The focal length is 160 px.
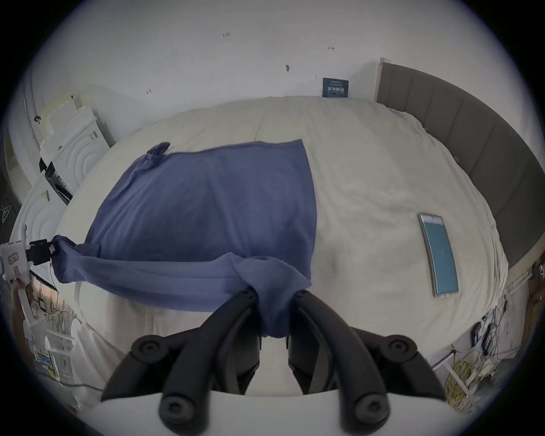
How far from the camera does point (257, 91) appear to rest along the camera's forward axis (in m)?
0.816

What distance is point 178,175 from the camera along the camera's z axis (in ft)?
1.137

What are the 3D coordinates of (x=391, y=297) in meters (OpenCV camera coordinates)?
(0.170, 0.112, 0.170)

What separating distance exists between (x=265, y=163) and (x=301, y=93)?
0.862 meters

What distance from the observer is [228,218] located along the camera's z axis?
265 millimetres

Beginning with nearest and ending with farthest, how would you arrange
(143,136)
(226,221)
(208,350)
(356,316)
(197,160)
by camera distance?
(208,350) → (356,316) → (226,221) → (197,160) → (143,136)

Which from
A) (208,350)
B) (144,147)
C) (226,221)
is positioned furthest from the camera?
(144,147)

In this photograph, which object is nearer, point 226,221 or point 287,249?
point 287,249

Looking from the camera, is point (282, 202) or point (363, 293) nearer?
point (363, 293)

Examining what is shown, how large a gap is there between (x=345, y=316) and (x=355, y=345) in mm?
157

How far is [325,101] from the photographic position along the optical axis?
2.109ft

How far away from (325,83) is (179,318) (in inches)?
49.28

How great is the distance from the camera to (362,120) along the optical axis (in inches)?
18.36

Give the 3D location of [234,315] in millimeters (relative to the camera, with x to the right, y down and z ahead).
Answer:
(-19, 49, 70)

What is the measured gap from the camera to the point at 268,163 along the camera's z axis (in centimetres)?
33.9

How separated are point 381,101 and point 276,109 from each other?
680 mm

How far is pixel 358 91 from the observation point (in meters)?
0.761

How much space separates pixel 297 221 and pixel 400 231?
187mm

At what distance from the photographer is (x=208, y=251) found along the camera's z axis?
23.2 cm

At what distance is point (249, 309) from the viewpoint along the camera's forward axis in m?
0.078

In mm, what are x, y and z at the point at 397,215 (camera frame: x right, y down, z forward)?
(232, -6, 242)

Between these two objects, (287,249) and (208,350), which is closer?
(208,350)

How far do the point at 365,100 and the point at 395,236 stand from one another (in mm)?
908
